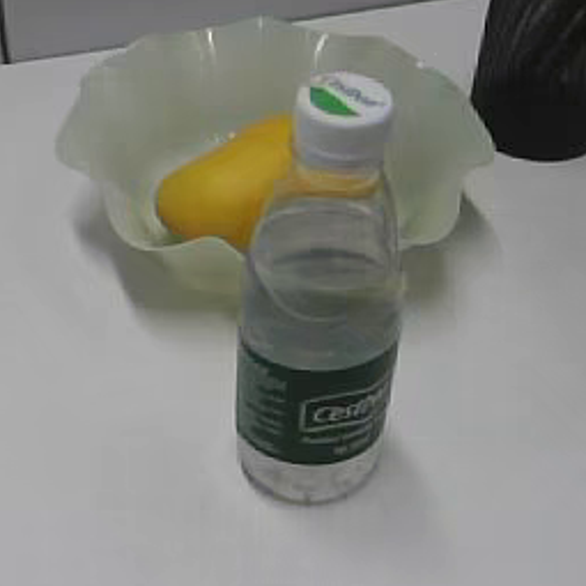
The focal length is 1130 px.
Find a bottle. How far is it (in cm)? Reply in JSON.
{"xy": [320, 295], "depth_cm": 38.3}
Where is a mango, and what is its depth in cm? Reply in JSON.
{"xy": [214, 196], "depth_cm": 53.3}
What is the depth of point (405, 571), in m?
0.437
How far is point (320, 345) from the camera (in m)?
0.396
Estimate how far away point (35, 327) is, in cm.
52.8
